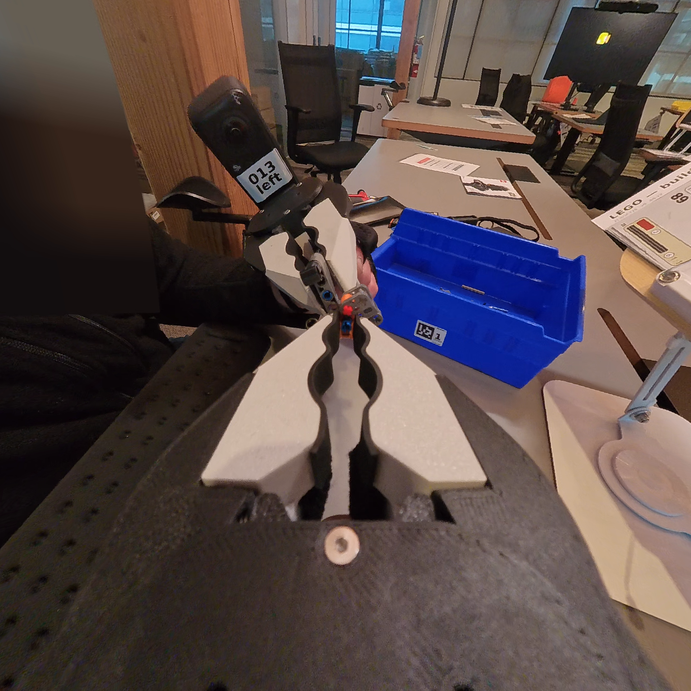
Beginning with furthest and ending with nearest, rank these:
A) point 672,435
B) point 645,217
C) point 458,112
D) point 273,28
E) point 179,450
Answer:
1. point 273,28
2. point 458,112
3. point 672,435
4. point 645,217
5. point 179,450

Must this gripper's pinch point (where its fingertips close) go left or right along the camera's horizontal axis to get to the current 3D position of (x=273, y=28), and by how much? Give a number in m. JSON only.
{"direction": "left", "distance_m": 0.801}

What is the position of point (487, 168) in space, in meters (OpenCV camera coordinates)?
(0.587, -0.730, 1.199)

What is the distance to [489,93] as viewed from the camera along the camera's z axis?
479.3 centimetres

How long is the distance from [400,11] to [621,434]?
6.845 metres

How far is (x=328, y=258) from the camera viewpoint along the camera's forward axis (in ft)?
0.552

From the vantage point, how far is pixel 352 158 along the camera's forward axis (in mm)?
2064

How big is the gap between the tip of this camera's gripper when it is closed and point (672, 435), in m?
0.423

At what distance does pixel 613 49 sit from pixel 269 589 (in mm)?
6926

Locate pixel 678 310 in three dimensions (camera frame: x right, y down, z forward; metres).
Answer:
(0.258, -0.027, 0.225)

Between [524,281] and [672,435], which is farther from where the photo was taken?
[524,281]

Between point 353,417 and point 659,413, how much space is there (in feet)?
1.200

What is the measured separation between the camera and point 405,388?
0.088 metres

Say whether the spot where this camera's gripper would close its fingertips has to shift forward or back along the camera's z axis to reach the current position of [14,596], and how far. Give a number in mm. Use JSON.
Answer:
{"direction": "forward", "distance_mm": 41}

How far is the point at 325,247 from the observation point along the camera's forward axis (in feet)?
0.582

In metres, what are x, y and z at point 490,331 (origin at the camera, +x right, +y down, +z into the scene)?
(0.166, -0.016, 0.332)

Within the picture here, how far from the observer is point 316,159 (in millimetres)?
2026

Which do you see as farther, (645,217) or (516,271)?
(516,271)

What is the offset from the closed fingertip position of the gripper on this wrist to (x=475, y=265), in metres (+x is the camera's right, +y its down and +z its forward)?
(0.219, -0.120, 0.338)

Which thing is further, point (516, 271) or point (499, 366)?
point (516, 271)

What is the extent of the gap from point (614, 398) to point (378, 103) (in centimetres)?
597.1

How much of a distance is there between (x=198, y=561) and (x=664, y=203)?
434mm

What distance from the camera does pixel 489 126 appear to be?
1.533 m

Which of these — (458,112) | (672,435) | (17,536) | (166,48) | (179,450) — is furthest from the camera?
(458,112)

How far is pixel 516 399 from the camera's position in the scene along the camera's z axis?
357 mm

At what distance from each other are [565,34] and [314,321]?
681.3cm

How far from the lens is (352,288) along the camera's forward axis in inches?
6.29
